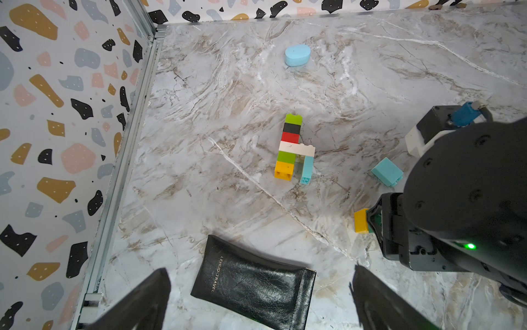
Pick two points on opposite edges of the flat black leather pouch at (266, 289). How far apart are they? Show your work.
Actual size: about 17.2 cm
Endpoints: (201, 266), (309, 305)
Size in pixels = sqrt((309 - 201)^2 + (305 - 266)^2) = 115 px
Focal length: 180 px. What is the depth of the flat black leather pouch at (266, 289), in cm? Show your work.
Distance = focal length * actual size / size in pixels = 180 * 17.2 / 115 = 26.9 cm
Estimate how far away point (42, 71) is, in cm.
30.2
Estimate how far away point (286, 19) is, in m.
0.504
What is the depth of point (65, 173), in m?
0.330
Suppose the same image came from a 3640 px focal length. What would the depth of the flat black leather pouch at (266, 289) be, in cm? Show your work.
Distance = focal length * actual size / size in pixels = 3640 * 17.2 / 115 = 544.4 cm
